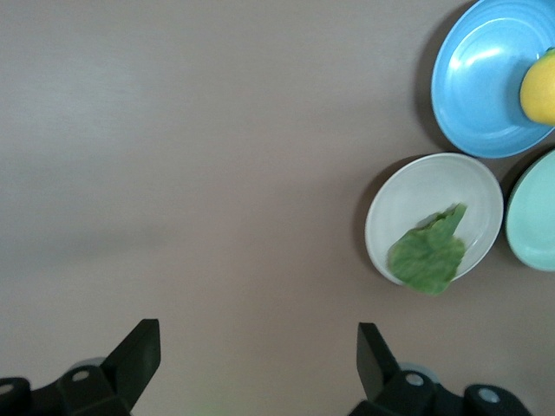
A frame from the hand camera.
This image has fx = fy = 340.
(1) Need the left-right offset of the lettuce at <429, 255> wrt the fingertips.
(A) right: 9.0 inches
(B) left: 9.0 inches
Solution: A
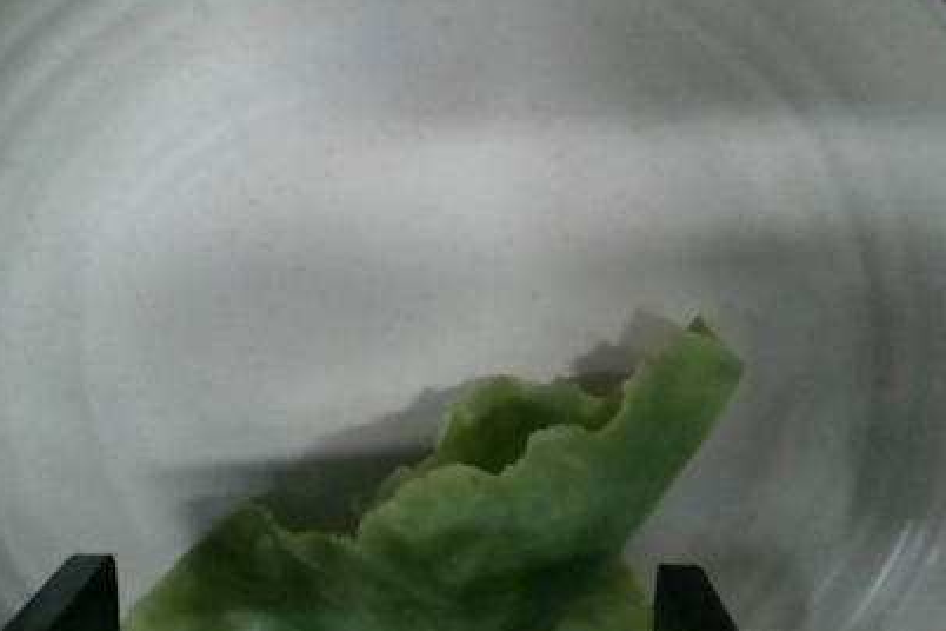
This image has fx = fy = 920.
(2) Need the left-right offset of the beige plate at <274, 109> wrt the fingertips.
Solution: Left: 0.6 inches
